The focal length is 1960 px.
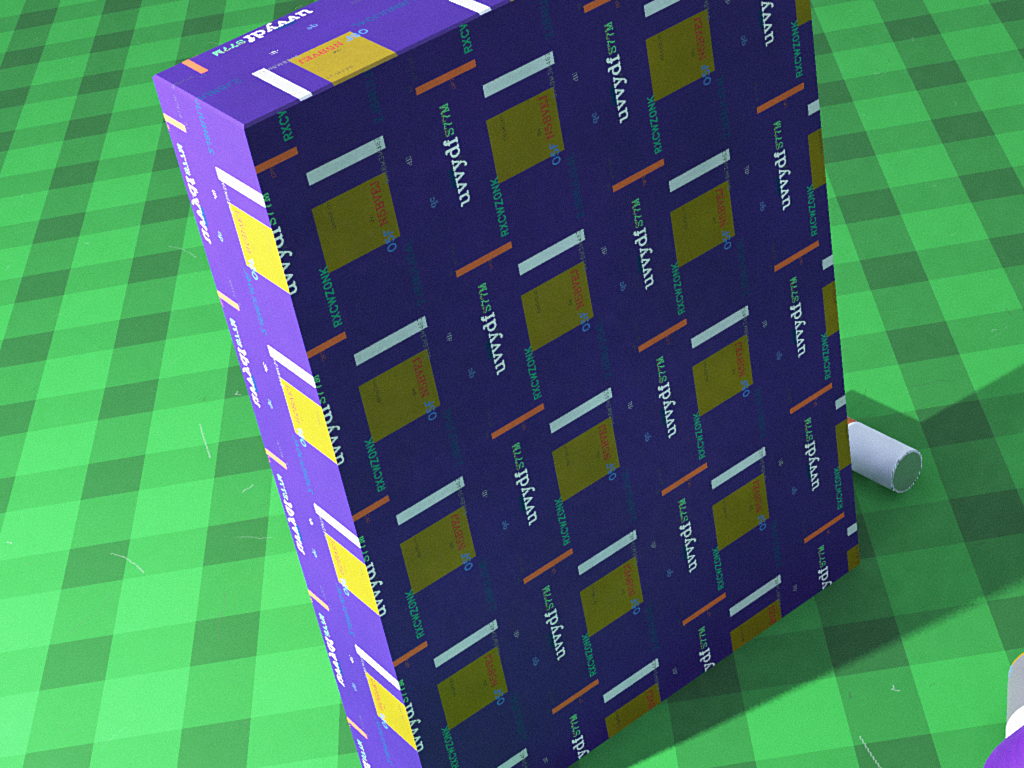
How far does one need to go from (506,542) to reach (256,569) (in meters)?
0.209

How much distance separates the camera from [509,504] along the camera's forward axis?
611 millimetres

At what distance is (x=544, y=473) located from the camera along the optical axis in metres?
0.615

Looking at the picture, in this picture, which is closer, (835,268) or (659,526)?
(659,526)

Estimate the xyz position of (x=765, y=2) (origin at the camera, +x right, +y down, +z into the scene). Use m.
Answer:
(0.077, -0.116, 0.595)

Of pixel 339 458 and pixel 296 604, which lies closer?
pixel 339 458

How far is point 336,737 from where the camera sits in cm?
71.0

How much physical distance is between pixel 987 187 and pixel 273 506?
37.6 cm

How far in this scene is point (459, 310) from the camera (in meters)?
0.568

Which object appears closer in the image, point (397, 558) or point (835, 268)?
point (397, 558)

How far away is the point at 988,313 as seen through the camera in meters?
0.856

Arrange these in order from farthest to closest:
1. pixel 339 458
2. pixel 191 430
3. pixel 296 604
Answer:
pixel 191 430, pixel 296 604, pixel 339 458

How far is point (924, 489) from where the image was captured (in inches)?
30.20

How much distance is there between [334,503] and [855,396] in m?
0.314

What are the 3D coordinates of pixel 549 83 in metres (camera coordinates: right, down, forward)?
(0.011, -0.085, 0.556)

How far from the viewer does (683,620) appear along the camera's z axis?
686 millimetres

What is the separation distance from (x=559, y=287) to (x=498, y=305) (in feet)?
0.074

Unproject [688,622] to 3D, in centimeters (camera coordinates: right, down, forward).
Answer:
(6.2, 8.4, 68.8)

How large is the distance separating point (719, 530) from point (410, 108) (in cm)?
21.9

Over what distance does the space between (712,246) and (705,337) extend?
3.2 centimetres

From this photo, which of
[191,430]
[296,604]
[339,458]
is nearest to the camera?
[339,458]

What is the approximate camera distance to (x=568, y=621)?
0.649 metres

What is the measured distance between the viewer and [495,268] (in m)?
0.570
